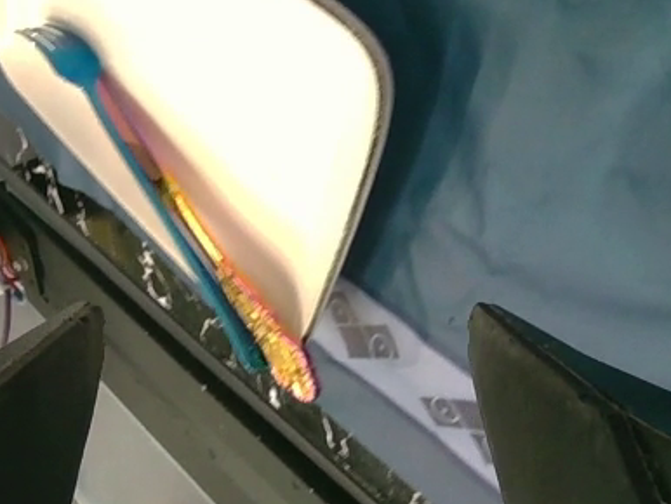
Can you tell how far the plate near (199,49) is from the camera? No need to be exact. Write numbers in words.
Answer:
Twenty-six centimetres.
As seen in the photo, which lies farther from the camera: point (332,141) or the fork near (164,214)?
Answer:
The fork near (164,214).
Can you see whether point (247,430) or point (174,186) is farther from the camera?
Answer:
Point (247,430).
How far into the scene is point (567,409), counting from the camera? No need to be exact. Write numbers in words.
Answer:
Ten centimetres.
